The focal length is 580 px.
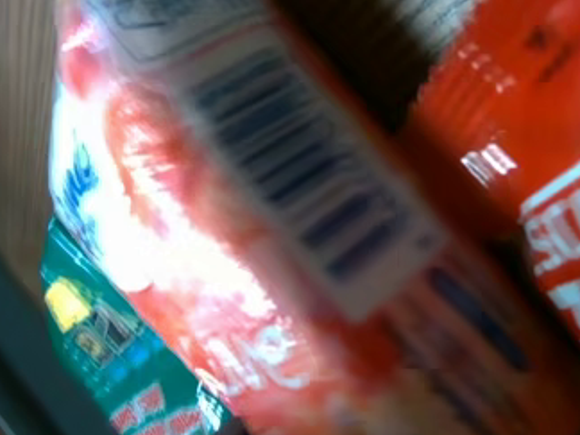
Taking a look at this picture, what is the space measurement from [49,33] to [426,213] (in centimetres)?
11.4

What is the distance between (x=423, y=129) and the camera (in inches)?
2.35

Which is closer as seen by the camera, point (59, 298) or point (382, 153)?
point (382, 153)

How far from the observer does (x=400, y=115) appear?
74mm

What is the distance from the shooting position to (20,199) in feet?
0.79

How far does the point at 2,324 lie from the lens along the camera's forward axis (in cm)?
34.6

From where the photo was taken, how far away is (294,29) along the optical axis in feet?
0.22

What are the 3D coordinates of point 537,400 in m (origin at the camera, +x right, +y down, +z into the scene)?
(0.026, 0.019, 0.058)

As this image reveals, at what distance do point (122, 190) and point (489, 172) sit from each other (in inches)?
1.59

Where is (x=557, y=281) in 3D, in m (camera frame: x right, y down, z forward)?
(0.027, 0.006, 0.054)

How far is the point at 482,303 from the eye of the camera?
0.192 feet

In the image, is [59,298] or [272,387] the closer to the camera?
[272,387]

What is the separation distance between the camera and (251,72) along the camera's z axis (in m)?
0.06

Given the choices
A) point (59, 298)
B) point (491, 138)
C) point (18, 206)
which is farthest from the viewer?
point (18, 206)

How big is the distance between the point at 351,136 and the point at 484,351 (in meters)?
0.03

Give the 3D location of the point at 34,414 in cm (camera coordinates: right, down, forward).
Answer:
(-13.9, 10.9, 33.6)

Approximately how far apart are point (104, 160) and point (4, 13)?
11.0 cm

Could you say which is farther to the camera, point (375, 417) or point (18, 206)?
point (18, 206)

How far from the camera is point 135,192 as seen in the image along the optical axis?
6.6cm

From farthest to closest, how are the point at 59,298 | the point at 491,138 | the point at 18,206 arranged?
the point at 18,206
the point at 59,298
the point at 491,138

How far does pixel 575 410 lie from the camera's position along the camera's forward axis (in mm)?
59
